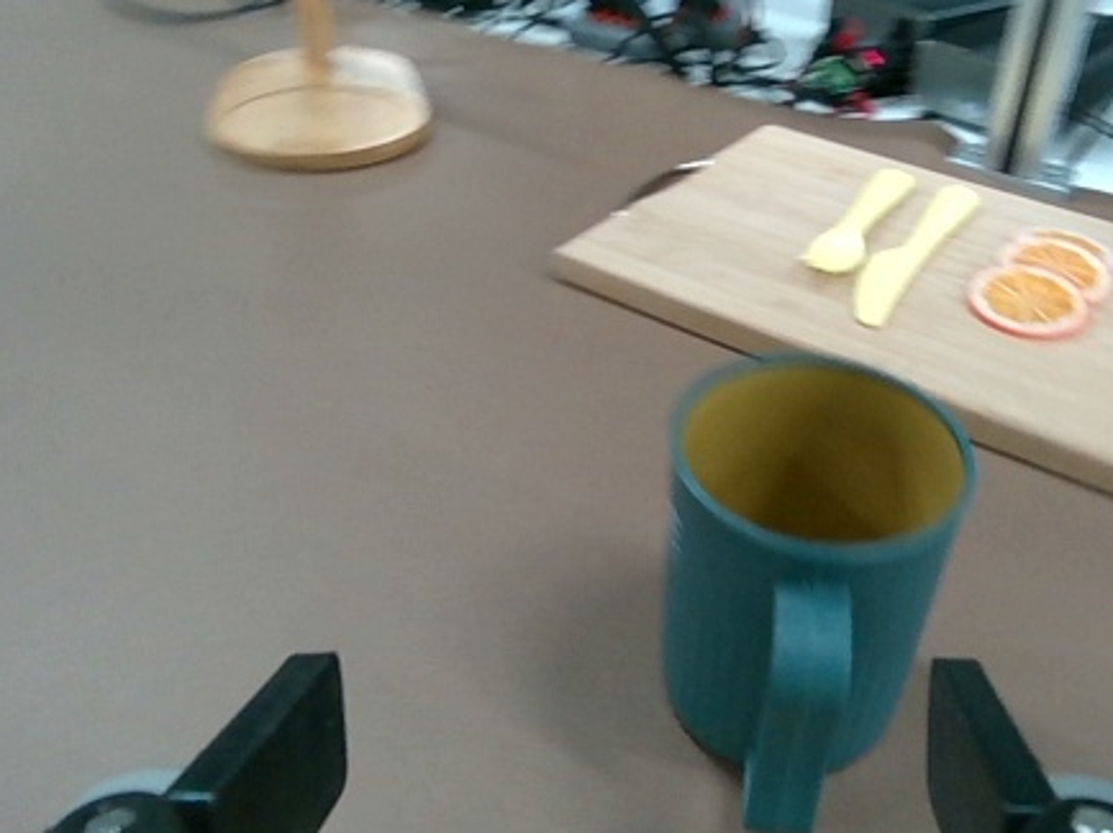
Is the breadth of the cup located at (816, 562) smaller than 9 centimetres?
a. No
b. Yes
b
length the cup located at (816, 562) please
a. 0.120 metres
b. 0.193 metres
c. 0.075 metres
a
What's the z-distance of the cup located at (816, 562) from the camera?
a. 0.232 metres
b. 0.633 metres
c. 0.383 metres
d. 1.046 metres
a
